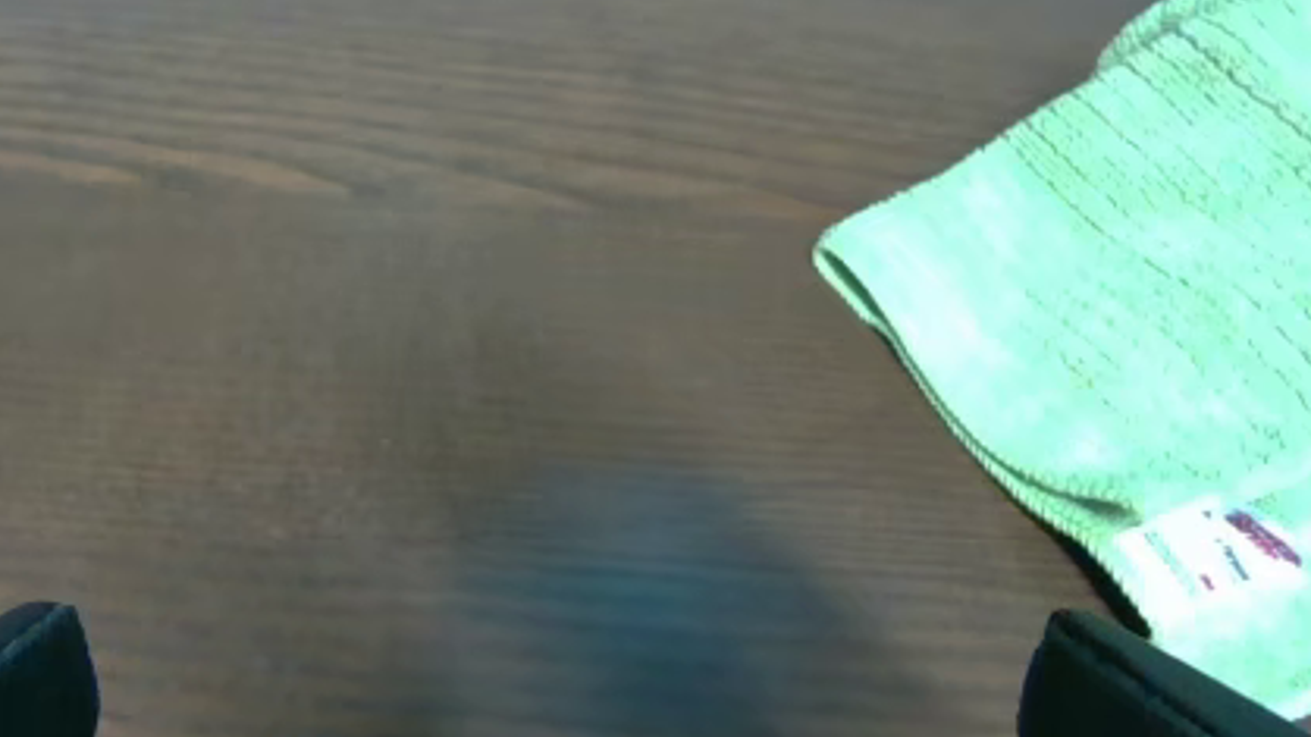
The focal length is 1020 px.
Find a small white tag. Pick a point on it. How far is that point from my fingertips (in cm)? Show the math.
Where the fingertips would meet: pixel (541, 663), depth: about 9.5 cm
Small white tag: pixel (1209, 553), depth: about 24.1 cm
Ahead = object depth - fingertip depth = 24.1 - 9.5 = 14.6 cm
Right of the fingertips: about 15.8 cm
Down from the fingertips: about 2.6 cm
Total distance = sqrt(ahead^2 + right^2 + down^2) = sqrt(14.6^2 + 15.8^2 + 2.6^2) = 21.7 cm
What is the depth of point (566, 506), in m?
0.25
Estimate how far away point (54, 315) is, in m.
0.27
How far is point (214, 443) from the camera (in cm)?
25.2
